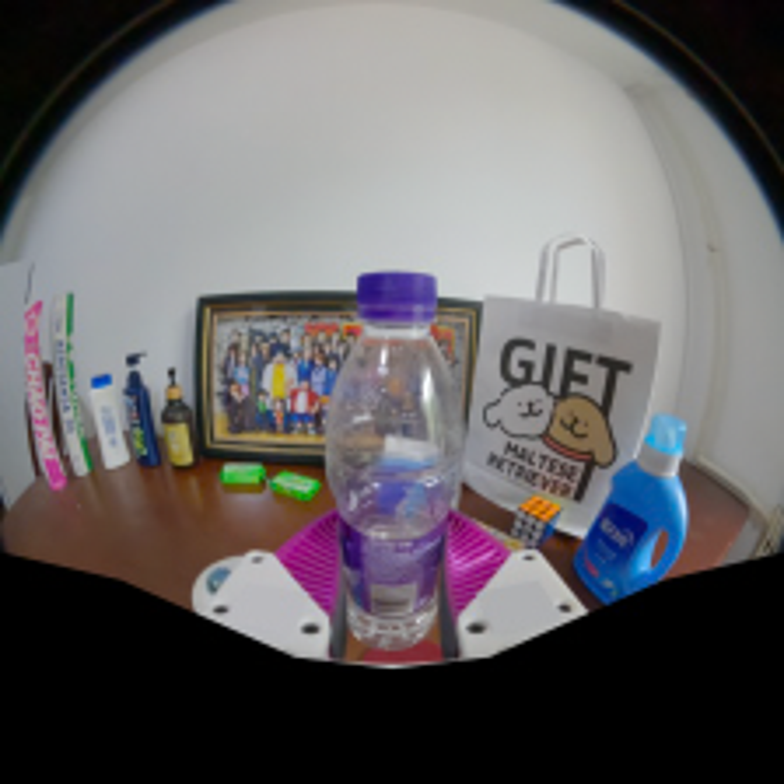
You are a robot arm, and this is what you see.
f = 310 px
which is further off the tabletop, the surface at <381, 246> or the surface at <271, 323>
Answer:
The surface at <381, 246> is higher.
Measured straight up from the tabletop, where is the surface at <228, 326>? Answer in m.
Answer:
It's 0.277 metres up.
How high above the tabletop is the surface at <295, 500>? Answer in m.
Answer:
It's 0.000 metres up.
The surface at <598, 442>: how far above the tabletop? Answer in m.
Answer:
Its height is 0.166 metres.
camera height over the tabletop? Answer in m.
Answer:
The camera is at 0.303 metres.
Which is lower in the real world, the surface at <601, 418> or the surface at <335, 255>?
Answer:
The surface at <601, 418> is lower.
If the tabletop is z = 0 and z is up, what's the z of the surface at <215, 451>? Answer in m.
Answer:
Its height is 0.022 metres.
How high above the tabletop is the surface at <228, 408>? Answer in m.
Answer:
Its height is 0.109 metres.
